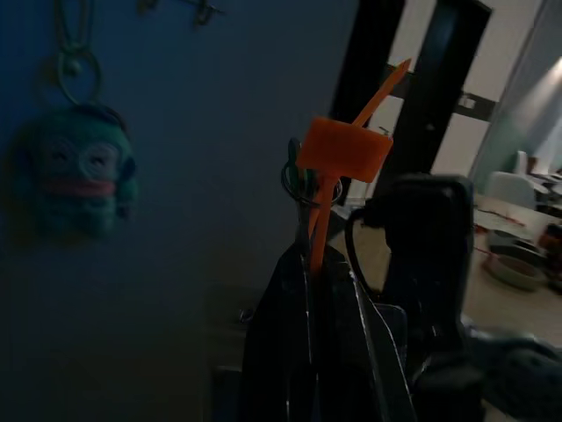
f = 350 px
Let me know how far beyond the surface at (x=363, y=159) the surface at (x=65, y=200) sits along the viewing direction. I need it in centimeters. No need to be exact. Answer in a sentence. Behind the surface at (x=363, y=159), at a greater camera distance, sits the surface at (x=65, y=200), by 15 cm.
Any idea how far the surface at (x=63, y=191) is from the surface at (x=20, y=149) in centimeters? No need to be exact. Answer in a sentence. The actual distance between the surface at (x=63, y=191) and the surface at (x=20, y=149) is close to 4 cm.
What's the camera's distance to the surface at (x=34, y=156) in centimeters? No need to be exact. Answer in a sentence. The surface at (x=34, y=156) lies at roughly 23 cm from the camera.
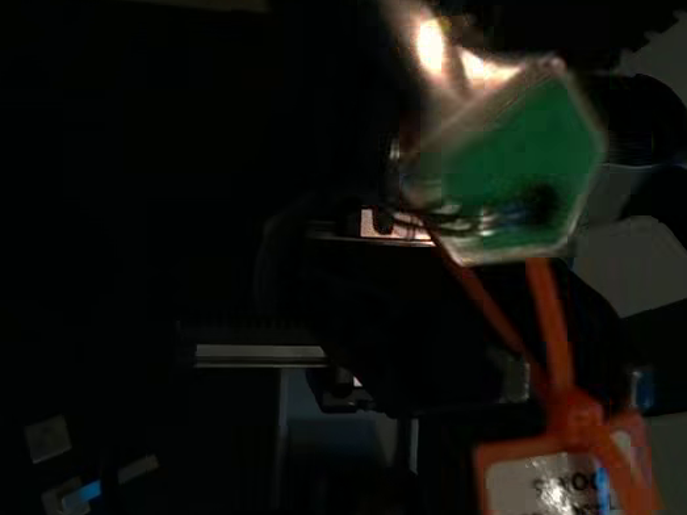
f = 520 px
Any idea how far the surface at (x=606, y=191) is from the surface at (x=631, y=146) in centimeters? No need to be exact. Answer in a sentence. The actual distance between the surface at (x=606, y=191) and the surface at (x=631, y=146) is close to 3 cm.
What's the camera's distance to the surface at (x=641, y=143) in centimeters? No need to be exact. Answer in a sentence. The surface at (x=641, y=143) lies at roughly 30 cm from the camera.
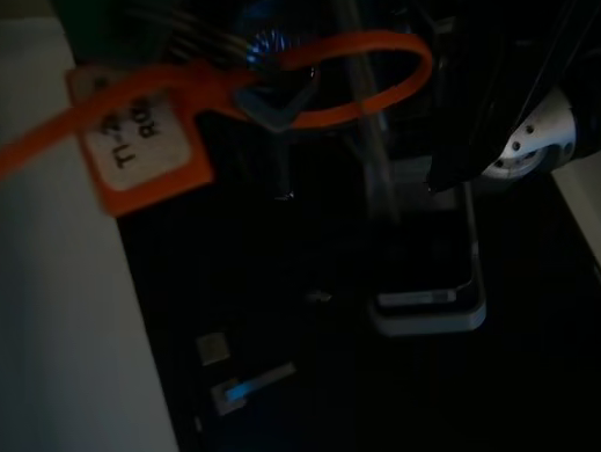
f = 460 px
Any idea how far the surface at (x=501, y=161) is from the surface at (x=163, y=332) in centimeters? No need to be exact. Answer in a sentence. The actual distance between the surface at (x=501, y=161) and the surface at (x=163, y=332) is close to 75 cm.
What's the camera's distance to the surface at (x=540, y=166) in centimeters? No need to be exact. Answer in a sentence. The surface at (x=540, y=166) lies at roughly 28 cm from the camera.
